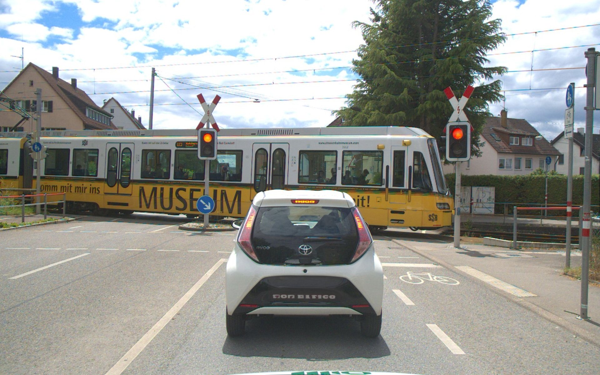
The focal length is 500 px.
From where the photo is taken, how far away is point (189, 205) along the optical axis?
20.5 m

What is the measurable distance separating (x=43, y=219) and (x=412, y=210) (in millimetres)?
14269

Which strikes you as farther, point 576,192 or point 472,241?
point 576,192

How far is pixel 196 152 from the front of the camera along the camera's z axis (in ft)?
66.8

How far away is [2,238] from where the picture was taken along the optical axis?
14010 millimetres

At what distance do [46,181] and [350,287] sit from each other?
22.3 m

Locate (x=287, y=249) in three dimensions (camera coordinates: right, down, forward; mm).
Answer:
(-174, 609, 4986)

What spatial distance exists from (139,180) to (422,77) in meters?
16.0

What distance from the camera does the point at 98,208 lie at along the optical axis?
2285 centimetres

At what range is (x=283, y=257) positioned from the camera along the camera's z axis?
195 inches

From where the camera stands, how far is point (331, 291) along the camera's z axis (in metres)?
5.13

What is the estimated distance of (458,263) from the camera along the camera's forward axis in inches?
412

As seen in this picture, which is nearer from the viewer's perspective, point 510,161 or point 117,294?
point 117,294

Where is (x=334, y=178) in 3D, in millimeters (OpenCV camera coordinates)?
(1058, -201, 18228)

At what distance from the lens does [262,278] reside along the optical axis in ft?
16.0

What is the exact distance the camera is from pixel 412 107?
28.1 m

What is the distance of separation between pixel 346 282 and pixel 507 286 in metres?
4.22

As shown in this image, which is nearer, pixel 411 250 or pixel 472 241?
pixel 411 250

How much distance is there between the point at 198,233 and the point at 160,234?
1.53m

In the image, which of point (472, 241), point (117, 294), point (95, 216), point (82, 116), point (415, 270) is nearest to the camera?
point (117, 294)

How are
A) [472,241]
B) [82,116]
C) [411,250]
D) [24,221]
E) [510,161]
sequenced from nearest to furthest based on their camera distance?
[411,250] → [472,241] → [24,221] → [82,116] → [510,161]

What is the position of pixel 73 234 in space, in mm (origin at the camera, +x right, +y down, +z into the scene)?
(-6899, 1430, 15049)

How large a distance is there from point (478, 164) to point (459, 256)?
51.7m
